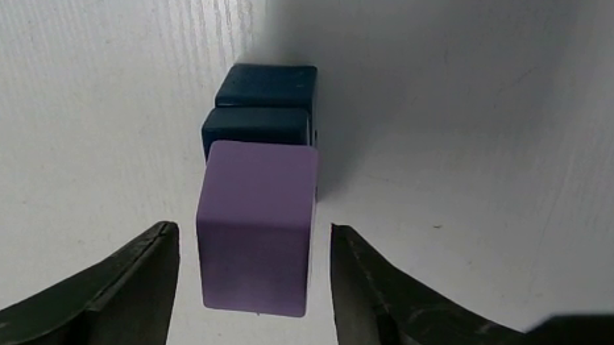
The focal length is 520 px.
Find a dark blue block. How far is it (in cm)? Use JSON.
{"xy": [252, 86], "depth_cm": 16.4}
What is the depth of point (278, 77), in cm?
17.1
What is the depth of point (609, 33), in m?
0.158
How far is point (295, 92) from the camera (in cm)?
15.9
